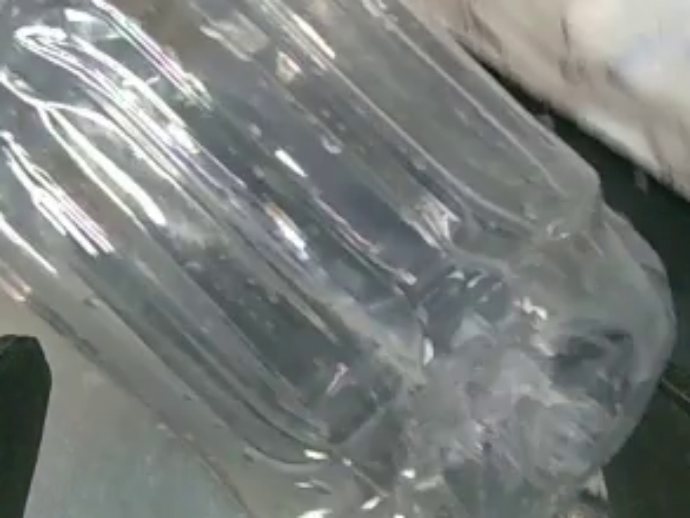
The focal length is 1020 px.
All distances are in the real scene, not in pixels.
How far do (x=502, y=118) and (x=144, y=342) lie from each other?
5.3cm

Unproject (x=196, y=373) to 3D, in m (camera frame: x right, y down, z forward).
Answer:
(-0.018, 0.014, 0.125)

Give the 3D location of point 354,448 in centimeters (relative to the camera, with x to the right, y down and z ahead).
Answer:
(0.1, 2.3, 12.3)

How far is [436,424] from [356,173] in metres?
0.032

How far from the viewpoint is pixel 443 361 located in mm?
121

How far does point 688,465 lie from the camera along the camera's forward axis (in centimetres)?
10.7

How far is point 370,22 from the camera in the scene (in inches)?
5.17

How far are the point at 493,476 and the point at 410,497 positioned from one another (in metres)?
0.010

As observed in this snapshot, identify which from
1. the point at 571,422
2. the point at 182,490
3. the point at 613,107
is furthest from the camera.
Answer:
the point at 182,490

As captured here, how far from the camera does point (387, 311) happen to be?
0.121 m

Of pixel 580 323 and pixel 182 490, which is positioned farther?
pixel 182 490

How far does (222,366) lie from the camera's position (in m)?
0.124

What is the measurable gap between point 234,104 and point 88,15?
22 mm

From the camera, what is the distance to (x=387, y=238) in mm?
123

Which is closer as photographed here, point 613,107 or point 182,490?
point 613,107

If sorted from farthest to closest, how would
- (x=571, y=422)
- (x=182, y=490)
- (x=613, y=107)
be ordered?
(x=182, y=490), (x=613, y=107), (x=571, y=422)

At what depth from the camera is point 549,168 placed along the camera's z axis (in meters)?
0.129

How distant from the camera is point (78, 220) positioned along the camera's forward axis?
125 millimetres

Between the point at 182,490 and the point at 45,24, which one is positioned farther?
the point at 182,490

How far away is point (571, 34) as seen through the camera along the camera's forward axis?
0.445 ft

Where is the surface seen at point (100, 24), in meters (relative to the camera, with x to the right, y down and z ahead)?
(-0.030, -0.029, 0.127)

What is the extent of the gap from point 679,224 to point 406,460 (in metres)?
0.056

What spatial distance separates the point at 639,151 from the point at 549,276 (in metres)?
0.031
